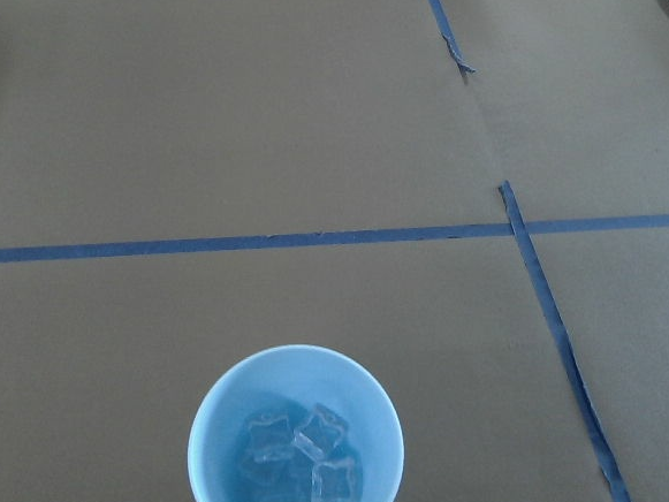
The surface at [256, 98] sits 0.404 m from the camera.
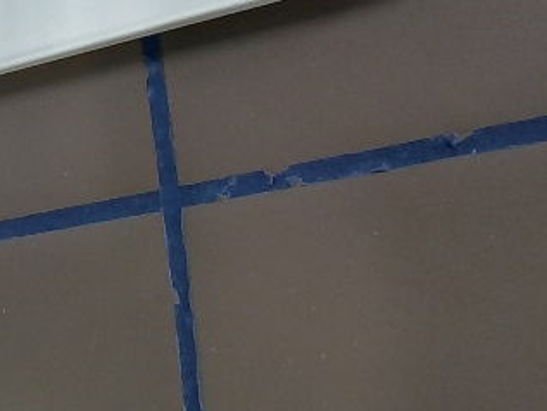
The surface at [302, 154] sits 0.344 m from the camera.
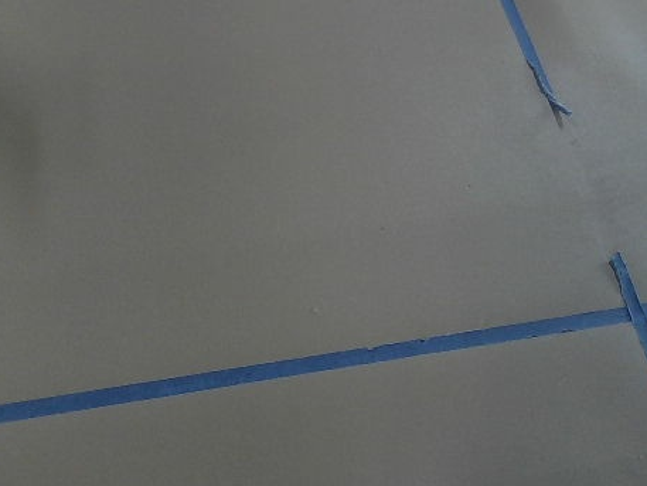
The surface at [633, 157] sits 0.451 m from the camera.
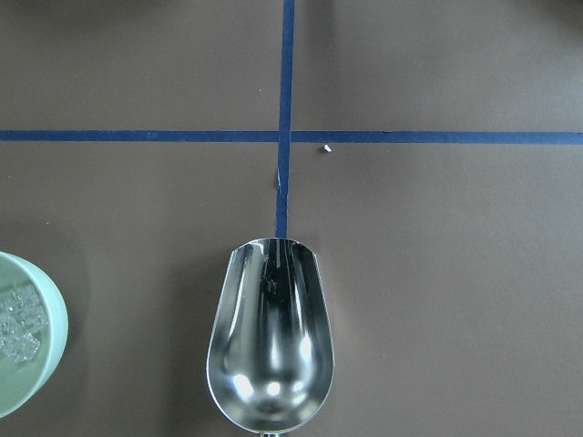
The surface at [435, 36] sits 0.363 m from the camera.
